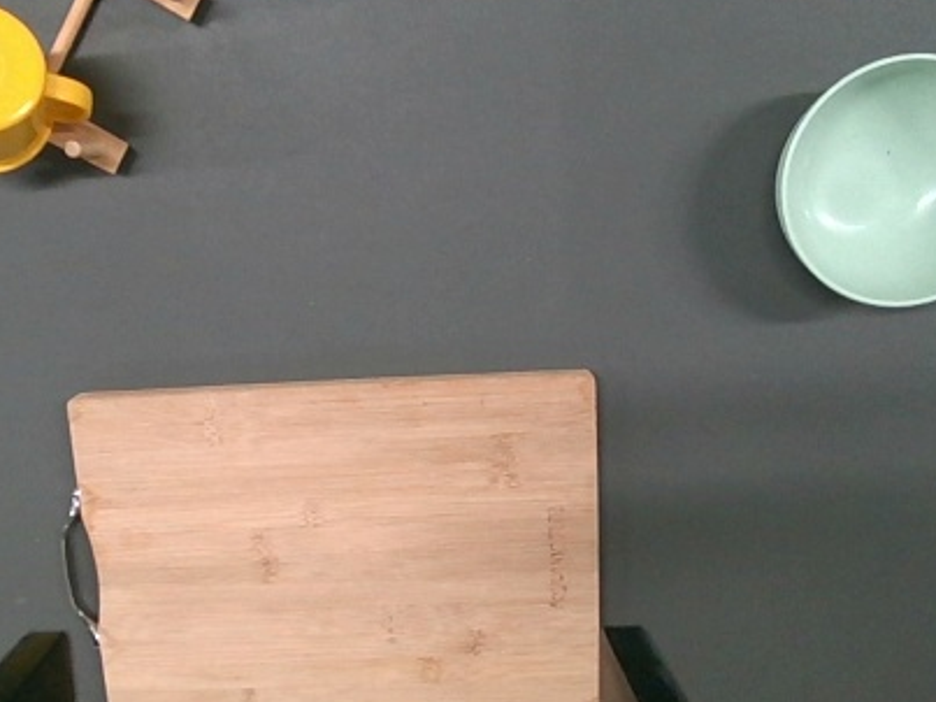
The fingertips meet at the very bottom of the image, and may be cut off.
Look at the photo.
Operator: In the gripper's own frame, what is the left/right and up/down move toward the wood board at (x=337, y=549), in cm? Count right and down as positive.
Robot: [-2.9, 10.4]
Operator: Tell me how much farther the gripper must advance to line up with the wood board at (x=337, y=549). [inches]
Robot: 16.1
